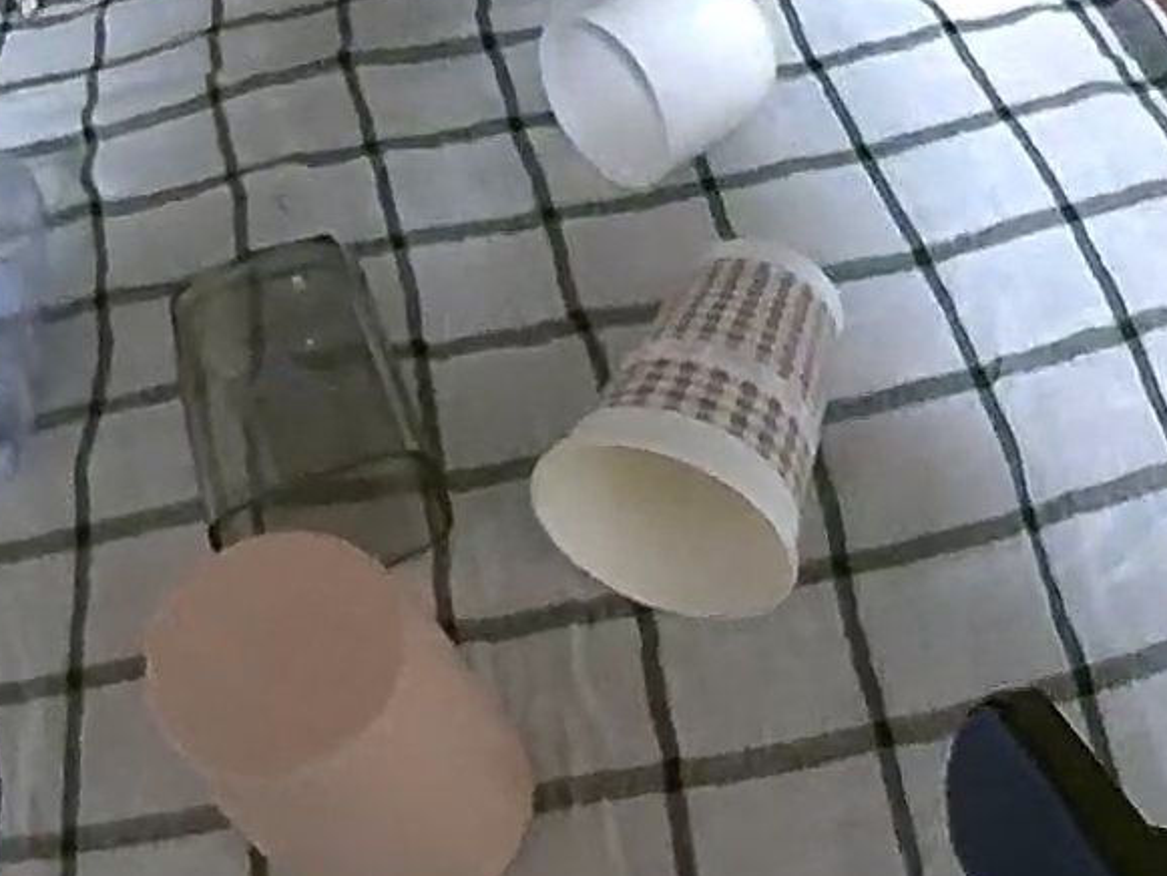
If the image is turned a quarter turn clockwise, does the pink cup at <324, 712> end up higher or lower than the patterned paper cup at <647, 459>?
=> higher
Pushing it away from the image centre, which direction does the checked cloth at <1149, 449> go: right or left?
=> right
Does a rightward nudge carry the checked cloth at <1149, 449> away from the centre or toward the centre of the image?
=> away from the centre
